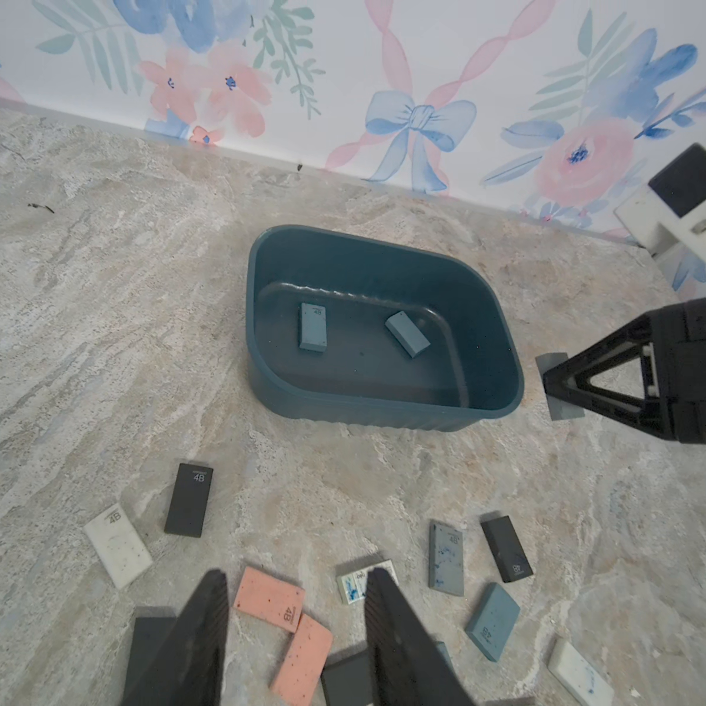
**If this image were displayed normally, would the blue eraser @ x=493, y=621 show up on the right or left half?**
right

**To find the blue eraser @ x=493, y=621 in the image after spotting the pink eraser @ x=269, y=599, should I look right or left?**
right

